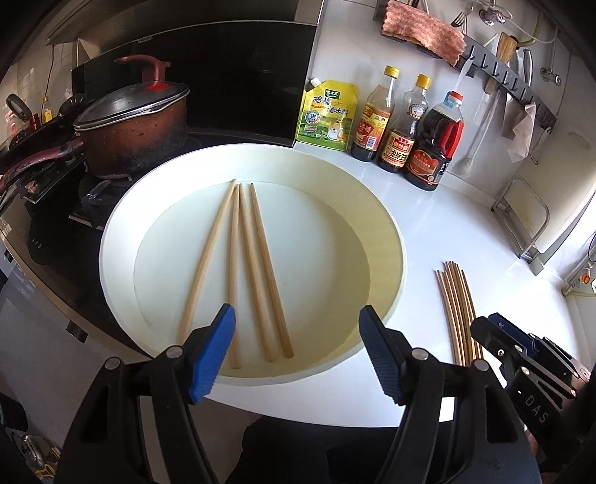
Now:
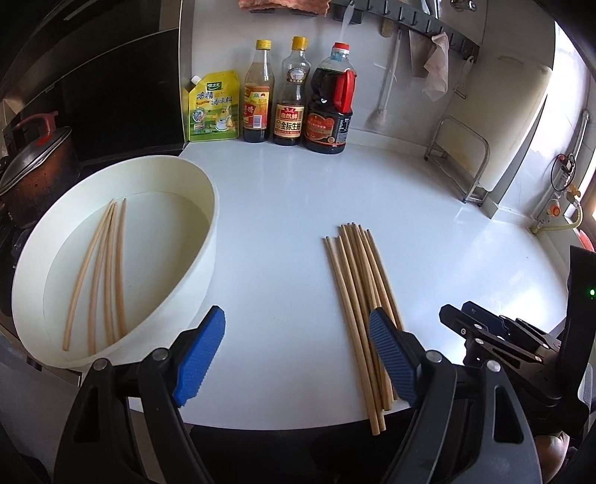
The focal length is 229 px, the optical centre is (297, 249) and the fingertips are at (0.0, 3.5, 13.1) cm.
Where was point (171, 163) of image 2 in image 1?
[318, 164]
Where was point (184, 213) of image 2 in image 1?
[329, 219]
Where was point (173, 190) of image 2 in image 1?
[310, 190]
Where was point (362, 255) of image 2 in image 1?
[462, 293]
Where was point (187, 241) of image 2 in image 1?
[340, 249]
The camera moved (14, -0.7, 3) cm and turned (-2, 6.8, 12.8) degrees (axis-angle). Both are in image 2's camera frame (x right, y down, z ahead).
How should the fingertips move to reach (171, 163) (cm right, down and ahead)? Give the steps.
Same point in image 1: (318, 164)
Lens distortion: too large to triangulate
Depth ≈ 25.5 cm
Right of the camera ≈ -16.7 cm
Down from the camera ≈ -11.5 cm
Offset = (right, down, depth) - fingertips = (-16.7, -11.5, 25.5) - (0.0, 3.5, 13.1) = (-16.7, -15.0, 12.4) cm
Between the fingers? no
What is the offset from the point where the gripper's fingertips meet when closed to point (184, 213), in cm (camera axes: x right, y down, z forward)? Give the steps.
Same point in image 1: (329, 219)
Lens distortion: too large to triangulate
Depth ≈ 26.5 cm
Right of the camera ≈ -14.4 cm
Down from the camera ≈ -4.6 cm
Offset = (right, down, depth) - fingertips = (-14.4, -4.6, 26.5) - (0.0, 3.5, 13.1) = (-14.4, -8.1, 13.4) cm
Between the fingers? no
